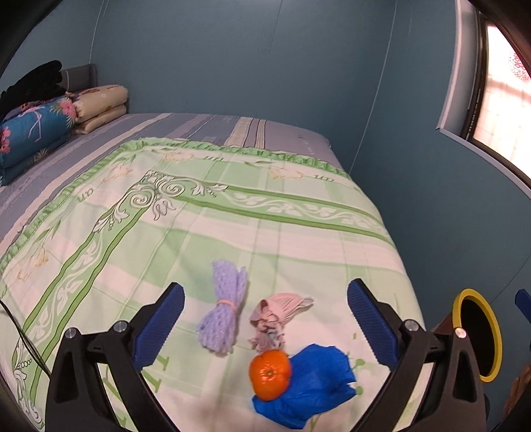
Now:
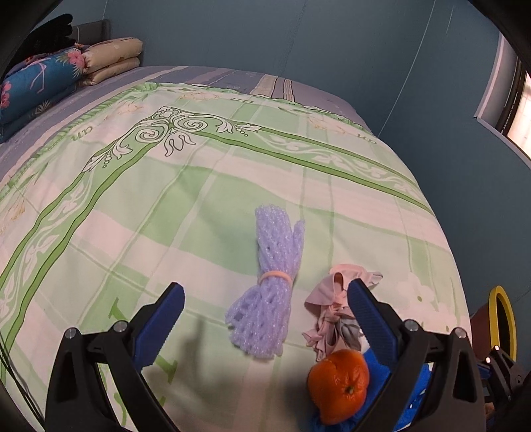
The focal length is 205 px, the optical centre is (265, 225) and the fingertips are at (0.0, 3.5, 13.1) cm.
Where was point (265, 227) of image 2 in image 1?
[217, 274]
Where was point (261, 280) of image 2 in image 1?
[216, 306]
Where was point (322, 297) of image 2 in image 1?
[256, 315]
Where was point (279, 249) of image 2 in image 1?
[226, 287]
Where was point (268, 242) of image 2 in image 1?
[219, 282]
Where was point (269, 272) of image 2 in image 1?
[219, 301]
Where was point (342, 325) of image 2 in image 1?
[268, 332]
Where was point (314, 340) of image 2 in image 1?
[254, 344]
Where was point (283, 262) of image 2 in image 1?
[228, 294]
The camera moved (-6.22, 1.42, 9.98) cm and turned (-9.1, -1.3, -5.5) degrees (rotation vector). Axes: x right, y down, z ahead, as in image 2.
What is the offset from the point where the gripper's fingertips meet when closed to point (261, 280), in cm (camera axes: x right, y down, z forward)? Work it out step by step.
Same point in image 1: (216, 306)
Lens distortion: too large to triangulate
Depth ≈ 15.0 cm
Right of the camera = (x - centre x) * depth / focal length = (261 - 265) * 15.0 / 205 = -0.3 cm
Down from the camera = (y - centre y) * depth / focal length = (280 - 225) * 15.0 / 205 = 4.0 cm
Offset = (right, down, depth) - fingertips = (-0.3, 4.0, 15.0) - (0.0, 3.5, 13.1) = (-0.3, 0.5, 1.9) cm
Would the fingertips close on that exact spot? no
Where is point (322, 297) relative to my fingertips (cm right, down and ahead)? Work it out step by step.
Same point in image 1: (256, 315)
Lens distortion: too large to triangulate
Depth ≈ 15.5 cm
Right of the camera ≈ 4.7 cm
Down from the camera ≈ 5.8 cm
Offset = (right, down, depth) - fingertips = (4.7, 5.8, 15.5) - (0.0, 3.5, 13.1) = (4.7, 2.3, 2.4) cm
Would the fingertips close on that exact spot? no
